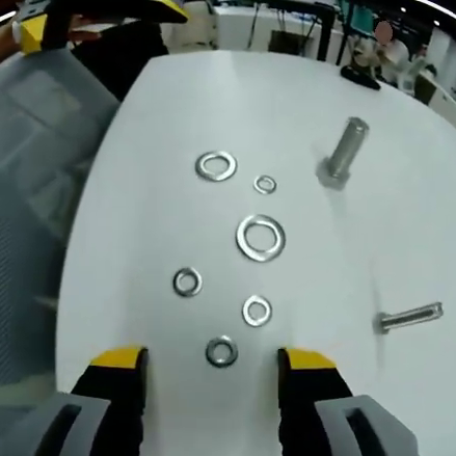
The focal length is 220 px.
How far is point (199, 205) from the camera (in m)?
0.164
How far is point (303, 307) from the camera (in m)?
0.129
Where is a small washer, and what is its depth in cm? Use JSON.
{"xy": [219, 155], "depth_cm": 18.3}
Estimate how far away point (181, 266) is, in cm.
14.6
